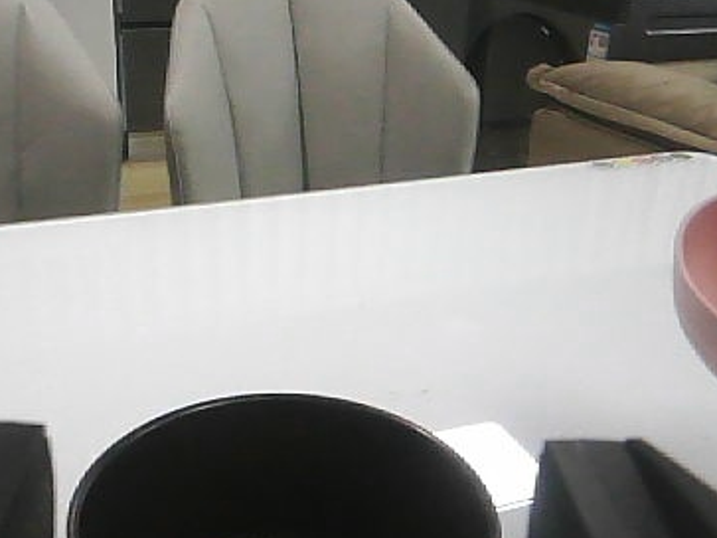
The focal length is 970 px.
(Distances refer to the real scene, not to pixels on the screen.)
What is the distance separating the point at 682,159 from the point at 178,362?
2.348 ft

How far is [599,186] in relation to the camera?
3.388ft

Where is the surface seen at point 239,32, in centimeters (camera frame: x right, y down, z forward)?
(-16.1, -32.0, 130.7)

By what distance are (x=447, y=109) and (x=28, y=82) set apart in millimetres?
561

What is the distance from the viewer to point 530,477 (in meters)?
0.55

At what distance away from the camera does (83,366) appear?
63.6 cm

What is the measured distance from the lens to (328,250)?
0.84 metres

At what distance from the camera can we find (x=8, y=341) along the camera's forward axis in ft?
2.17

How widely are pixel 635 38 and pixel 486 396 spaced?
1431 millimetres

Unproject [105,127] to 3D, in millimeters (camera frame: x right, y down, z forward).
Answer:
(-315, -176, 1191)

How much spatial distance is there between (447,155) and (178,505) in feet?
3.22

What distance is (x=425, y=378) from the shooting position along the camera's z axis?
2.125 feet

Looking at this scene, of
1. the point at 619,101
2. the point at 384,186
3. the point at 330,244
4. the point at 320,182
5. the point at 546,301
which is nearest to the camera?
the point at 546,301

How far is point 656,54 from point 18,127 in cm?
125.0

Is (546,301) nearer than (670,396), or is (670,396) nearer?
(670,396)

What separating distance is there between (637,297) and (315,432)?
16.38 inches

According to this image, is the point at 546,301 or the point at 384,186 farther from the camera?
the point at 384,186

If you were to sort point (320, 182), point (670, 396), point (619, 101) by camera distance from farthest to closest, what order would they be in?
point (619, 101) > point (320, 182) > point (670, 396)

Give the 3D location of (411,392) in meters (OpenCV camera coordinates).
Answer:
(0.034, 0.080, 0.631)

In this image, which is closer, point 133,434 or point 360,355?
point 133,434

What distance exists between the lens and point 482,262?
836 millimetres

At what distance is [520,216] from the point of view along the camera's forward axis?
0.94 metres

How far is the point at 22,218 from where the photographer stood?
1.24 meters
